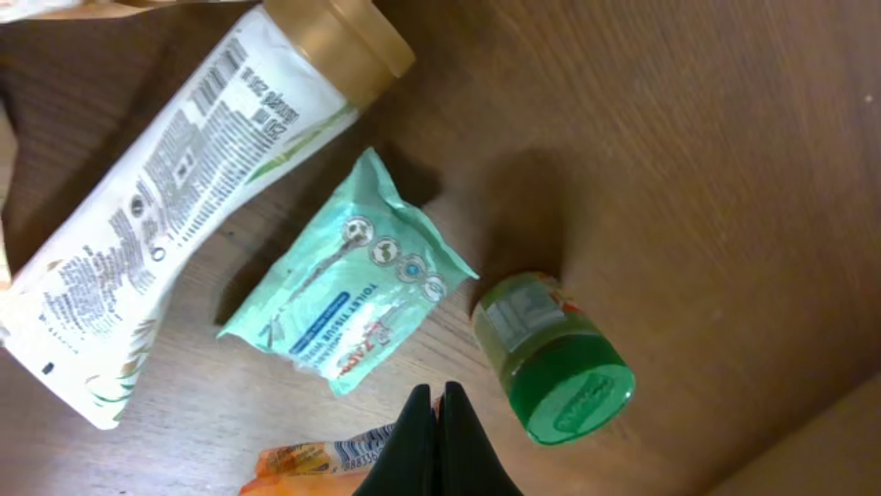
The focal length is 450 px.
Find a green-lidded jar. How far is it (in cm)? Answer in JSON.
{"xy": [554, 361], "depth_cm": 23.1}
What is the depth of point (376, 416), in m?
0.325
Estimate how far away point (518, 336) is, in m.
0.250
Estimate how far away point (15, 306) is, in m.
0.179
